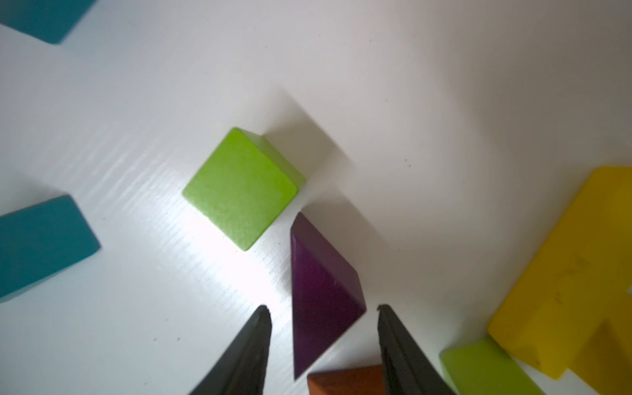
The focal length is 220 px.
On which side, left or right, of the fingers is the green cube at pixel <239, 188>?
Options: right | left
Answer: left
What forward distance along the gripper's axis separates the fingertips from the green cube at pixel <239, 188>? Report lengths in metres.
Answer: 0.007 m
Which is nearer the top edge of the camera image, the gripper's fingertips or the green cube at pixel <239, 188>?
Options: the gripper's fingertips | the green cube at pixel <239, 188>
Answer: the green cube at pixel <239, 188>
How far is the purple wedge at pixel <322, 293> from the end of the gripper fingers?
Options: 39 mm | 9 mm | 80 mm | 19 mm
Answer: 19 mm
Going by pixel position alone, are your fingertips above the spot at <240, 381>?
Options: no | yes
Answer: yes
